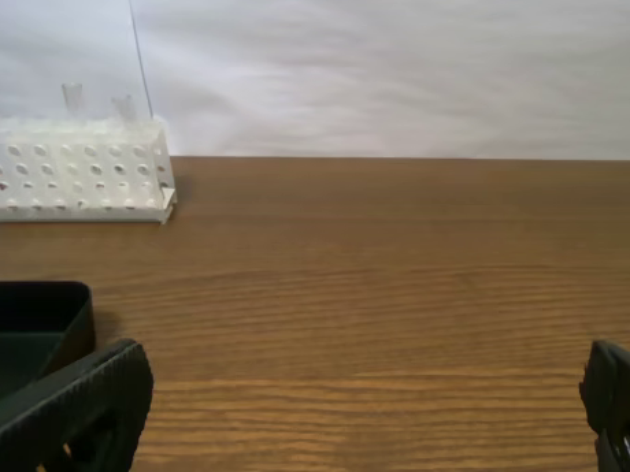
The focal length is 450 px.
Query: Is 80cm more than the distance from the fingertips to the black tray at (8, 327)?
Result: yes
